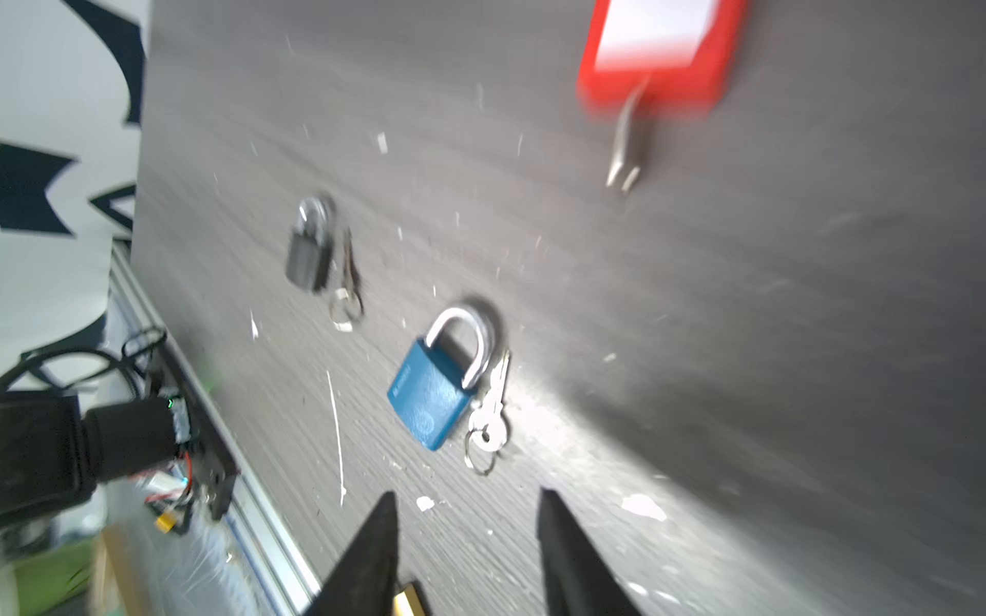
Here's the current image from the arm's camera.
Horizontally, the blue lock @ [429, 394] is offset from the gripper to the left.
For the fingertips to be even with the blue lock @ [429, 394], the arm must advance 61 mm.
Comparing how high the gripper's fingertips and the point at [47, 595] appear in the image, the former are higher.
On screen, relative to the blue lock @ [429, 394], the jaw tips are lower.
